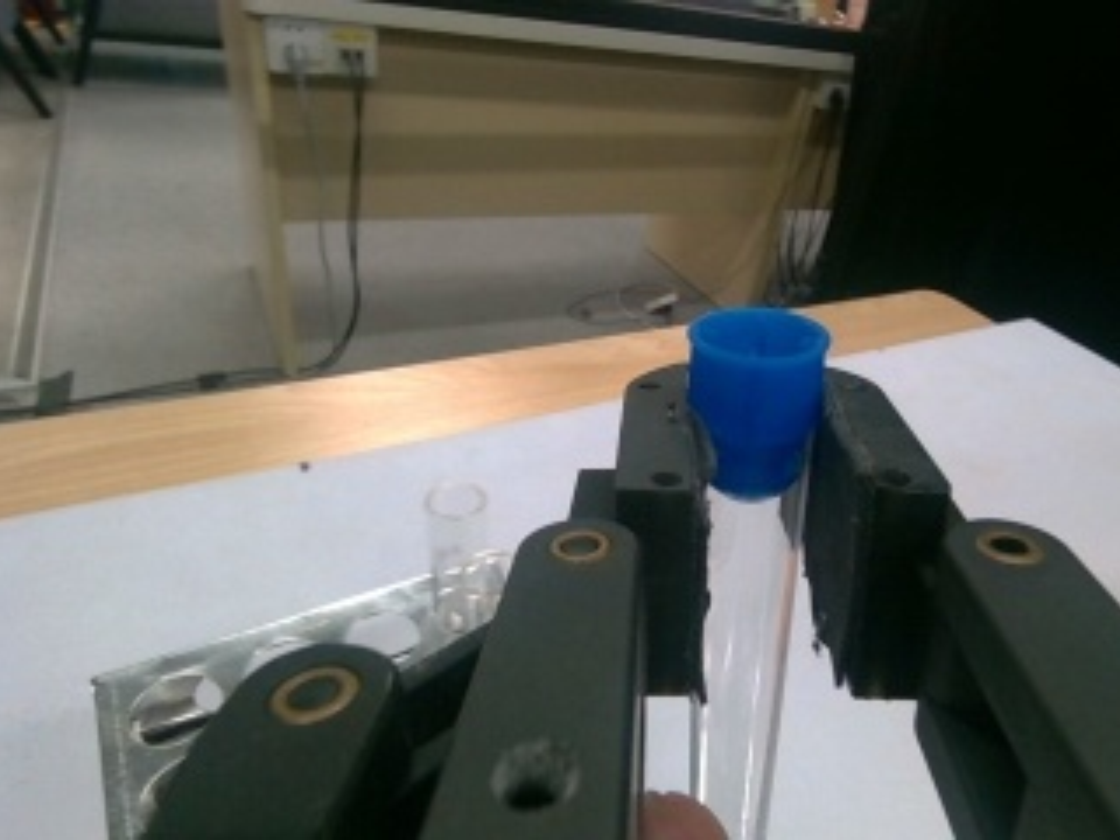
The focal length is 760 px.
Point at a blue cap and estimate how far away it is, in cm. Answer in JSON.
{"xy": [757, 400], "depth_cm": 9.5}
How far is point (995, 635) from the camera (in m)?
0.061
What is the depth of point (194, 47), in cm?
336.3
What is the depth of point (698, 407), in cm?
9.9
